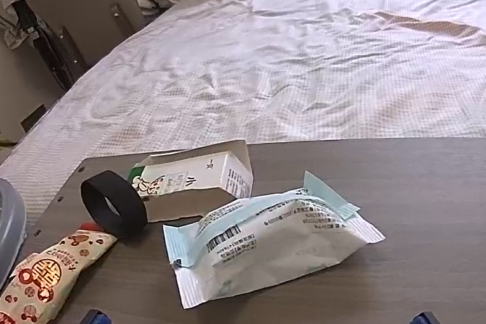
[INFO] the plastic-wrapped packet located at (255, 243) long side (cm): 10.3
